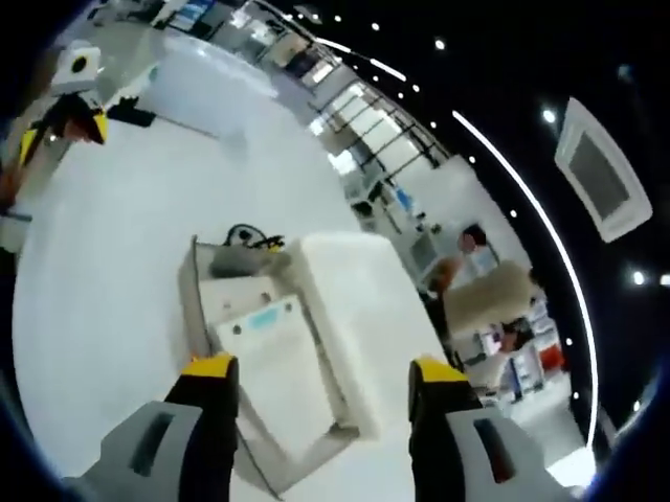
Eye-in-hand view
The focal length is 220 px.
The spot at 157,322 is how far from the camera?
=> 9.7 inches.
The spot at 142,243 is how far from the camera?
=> 11.0 inches.
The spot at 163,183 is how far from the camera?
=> 14.4 inches.
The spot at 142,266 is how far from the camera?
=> 10.5 inches.
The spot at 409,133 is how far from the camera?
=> 165.0 inches.
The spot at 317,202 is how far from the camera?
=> 34.4 inches.
